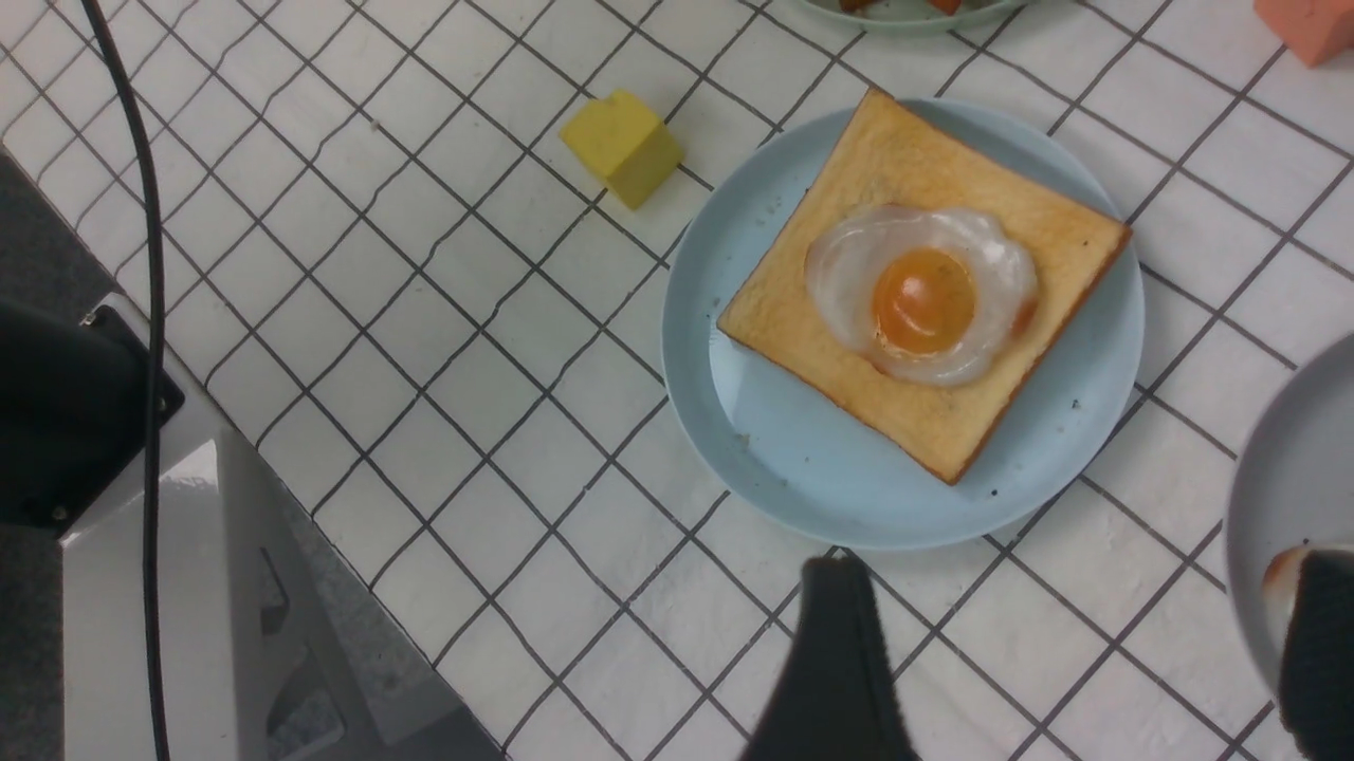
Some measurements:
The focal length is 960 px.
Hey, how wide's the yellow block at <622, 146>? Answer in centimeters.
4.8
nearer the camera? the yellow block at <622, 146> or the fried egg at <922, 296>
fried egg
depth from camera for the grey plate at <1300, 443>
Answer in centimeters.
34.0
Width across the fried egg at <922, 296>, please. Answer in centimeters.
8.6
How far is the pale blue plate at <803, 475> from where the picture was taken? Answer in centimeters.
39.2
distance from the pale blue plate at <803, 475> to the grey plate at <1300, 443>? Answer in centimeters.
17.8
